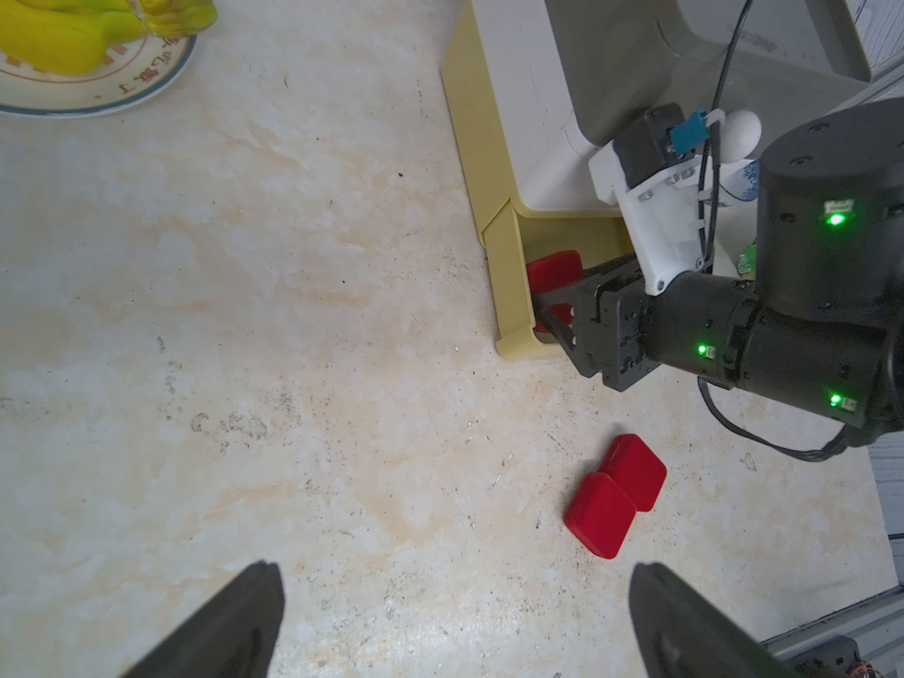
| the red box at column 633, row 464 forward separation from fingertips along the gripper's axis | 0.22 metres |
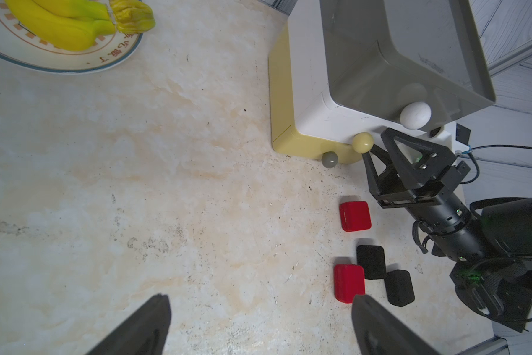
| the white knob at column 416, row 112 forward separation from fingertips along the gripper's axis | 0.17 metres |
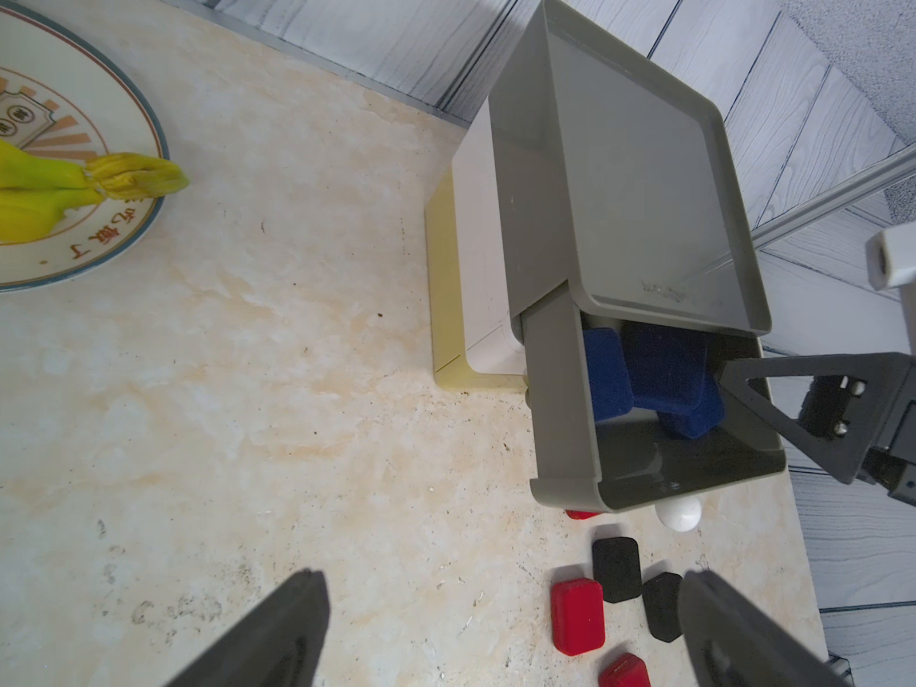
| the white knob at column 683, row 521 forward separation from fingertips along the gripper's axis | 0.12 metres |
